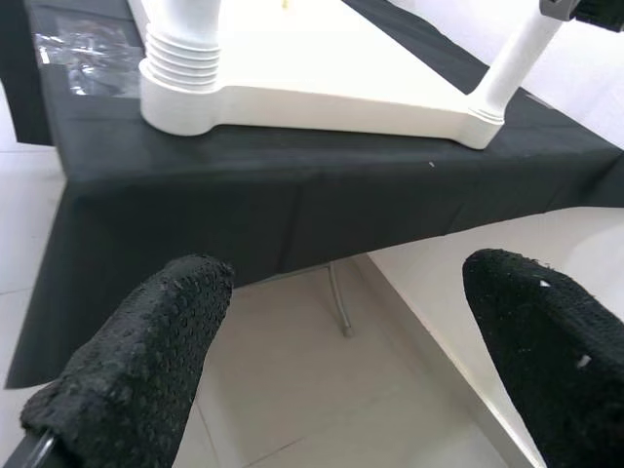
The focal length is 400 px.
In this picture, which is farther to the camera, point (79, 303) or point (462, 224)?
point (462, 224)

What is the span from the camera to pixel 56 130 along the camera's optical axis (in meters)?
0.251

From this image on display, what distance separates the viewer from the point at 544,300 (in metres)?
0.073

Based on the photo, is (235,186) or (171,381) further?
(235,186)

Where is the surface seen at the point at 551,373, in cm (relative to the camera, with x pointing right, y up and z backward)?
(4.1, -2.4, -7.0)

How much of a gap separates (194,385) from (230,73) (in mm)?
274

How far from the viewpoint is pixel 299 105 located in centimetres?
33.1

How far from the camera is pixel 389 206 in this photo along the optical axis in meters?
0.391

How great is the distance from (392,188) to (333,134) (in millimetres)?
76

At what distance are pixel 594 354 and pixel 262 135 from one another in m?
0.297

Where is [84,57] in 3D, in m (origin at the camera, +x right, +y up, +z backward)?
(-0.197, 0.151, -0.330)

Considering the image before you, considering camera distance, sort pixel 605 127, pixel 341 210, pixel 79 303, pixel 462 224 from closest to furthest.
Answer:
pixel 79 303 → pixel 341 210 → pixel 462 224 → pixel 605 127

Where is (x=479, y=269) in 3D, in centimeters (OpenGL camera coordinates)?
(3.9, -0.8, -9.5)

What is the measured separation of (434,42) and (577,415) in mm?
932

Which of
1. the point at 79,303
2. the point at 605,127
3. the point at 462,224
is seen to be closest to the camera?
the point at 79,303

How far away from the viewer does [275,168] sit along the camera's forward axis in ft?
1.000

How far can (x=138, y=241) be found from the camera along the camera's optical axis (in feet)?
0.828

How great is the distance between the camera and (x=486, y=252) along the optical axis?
9.7cm

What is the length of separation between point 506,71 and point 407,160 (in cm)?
17.0

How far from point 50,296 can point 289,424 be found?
30.29 inches

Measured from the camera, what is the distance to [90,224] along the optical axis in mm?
228

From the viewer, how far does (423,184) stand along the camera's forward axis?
405mm
